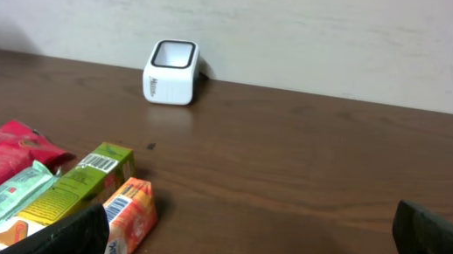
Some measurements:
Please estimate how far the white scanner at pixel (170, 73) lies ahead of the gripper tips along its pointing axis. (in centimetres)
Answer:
About 40.5 centimetres
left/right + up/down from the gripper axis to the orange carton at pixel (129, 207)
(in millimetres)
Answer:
100 millimetres to the left, then 92 millimetres down
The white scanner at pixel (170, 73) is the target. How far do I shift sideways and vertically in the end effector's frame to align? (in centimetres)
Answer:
13.2 centimetres to the left, then 5.1 centimetres down
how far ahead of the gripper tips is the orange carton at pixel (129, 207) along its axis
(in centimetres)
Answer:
About 11.6 centimetres
